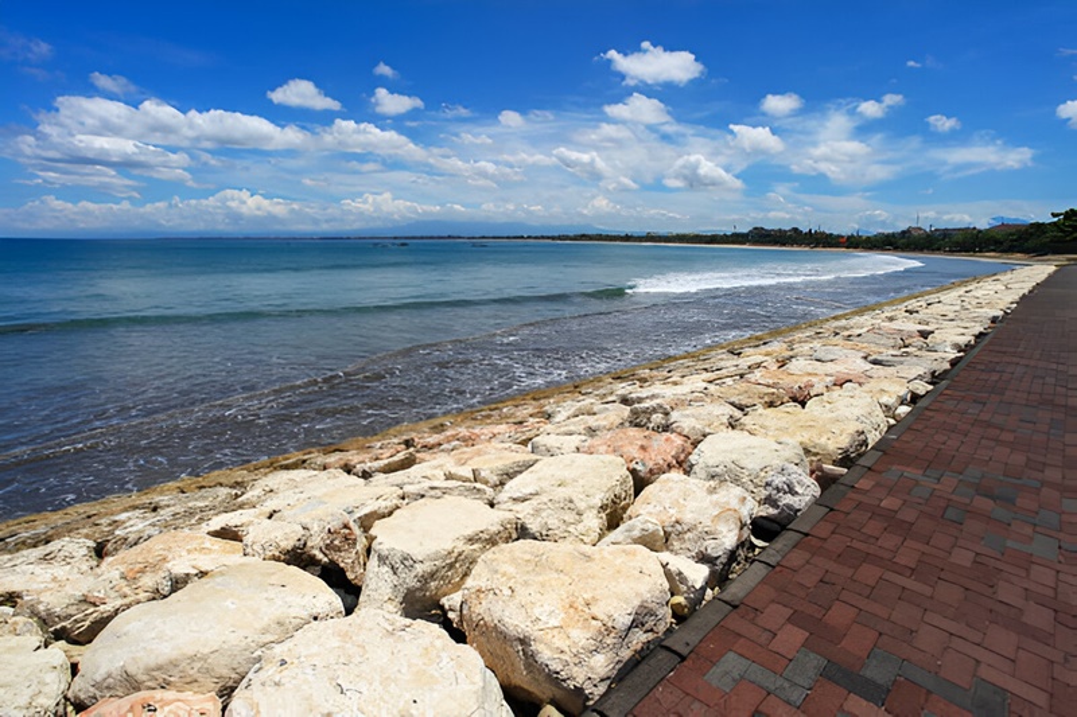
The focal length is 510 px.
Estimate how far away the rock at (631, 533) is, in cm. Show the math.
Opposite edges: (599, 541), (664, 548)
True size ≈ 38.9 cm
Size in the image = √((664 − 599)² + (548 − 541)²) = 65 px
Depth = focal length × true size ÷ size in the image = 510 × 38.9 ÷ 65 = 305.2 cm
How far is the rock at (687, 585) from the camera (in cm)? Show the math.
Opposite edges: (680, 555), (680, 618)
True size ≈ 33.4 cm
Size in the image = 618 − 555 = 63 px
Depth = focal length × true size ÷ size in the image = 510 × 33.4 ÷ 63 = 270.4 cm
